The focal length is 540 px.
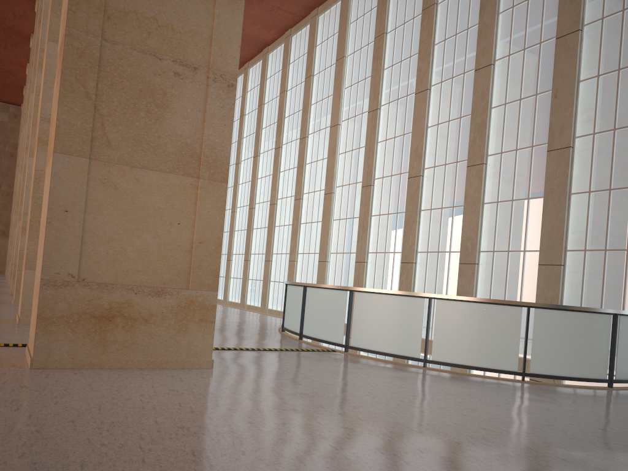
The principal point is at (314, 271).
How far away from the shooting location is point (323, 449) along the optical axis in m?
5.79

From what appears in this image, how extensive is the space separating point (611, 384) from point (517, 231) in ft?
21.9

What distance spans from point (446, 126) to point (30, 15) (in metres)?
29.2

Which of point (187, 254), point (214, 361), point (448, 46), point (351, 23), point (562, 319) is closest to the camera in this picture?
point (187, 254)

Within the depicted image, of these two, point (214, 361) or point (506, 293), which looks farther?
point (506, 293)

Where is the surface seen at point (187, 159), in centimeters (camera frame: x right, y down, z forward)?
(-231, -205, 996)

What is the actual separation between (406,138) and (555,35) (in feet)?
23.7

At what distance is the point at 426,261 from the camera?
21125 millimetres

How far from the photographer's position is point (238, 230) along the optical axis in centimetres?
3822

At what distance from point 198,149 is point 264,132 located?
26832 mm

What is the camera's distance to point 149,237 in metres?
9.65

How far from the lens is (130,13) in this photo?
941 centimetres

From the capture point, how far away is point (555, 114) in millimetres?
16538

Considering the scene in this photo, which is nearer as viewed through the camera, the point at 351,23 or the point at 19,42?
the point at 351,23

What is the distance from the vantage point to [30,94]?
85.6 ft

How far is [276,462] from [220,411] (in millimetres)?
2005

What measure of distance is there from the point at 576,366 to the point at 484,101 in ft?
35.3

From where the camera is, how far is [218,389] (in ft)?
27.6

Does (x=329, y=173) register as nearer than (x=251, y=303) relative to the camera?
Yes

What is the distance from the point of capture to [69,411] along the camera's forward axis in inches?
252

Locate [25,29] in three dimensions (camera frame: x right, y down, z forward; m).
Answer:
(-19.63, -16.46, 36.92)

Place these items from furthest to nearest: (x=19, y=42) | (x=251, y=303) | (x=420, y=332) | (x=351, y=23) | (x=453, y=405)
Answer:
(x=19, y=42), (x=251, y=303), (x=351, y=23), (x=420, y=332), (x=453, y=405)

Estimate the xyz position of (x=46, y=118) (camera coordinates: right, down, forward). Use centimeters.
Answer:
(-723, -411, 1465)
